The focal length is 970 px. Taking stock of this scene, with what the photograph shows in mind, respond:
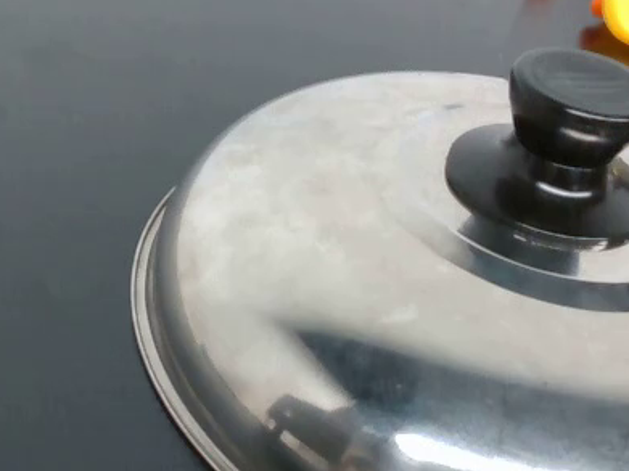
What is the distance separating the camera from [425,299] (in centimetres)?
23.2

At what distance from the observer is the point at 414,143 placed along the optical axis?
0.947 ft

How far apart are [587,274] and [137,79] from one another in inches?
8.02

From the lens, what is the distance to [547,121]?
9.95 inches

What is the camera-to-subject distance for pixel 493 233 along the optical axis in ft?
0.84

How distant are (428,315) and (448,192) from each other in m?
0.05

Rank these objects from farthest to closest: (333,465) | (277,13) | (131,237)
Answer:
(277,13) > (131,237) > (333,465)

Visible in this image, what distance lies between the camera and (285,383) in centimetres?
21.8

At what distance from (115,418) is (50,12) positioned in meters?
0.23

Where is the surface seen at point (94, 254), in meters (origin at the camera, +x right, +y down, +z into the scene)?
(-0.066, 0.006, 0.290)

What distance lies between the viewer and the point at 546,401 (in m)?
0.21

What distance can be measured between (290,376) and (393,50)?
0.25m

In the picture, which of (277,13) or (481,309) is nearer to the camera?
(481,309)

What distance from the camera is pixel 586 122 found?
9.76 inches

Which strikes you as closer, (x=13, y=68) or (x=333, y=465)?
(x=333, y=465)

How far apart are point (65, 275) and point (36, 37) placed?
0.15m

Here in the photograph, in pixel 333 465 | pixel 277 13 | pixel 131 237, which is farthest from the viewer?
pixel 277 13

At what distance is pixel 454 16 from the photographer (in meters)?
0.48

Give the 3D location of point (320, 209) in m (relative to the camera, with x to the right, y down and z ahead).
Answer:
(0.002, -0.007, 0.259)

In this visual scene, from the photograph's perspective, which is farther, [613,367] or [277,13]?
[277,13]

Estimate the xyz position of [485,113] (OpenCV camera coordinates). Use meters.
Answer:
(0.053, -0.038, 0.311)

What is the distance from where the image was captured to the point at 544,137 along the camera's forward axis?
0.842 feet

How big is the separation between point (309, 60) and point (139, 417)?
0.22 metres
